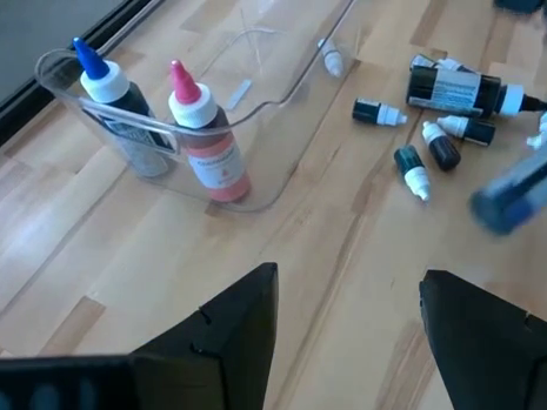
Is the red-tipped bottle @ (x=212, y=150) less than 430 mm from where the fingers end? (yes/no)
Yes

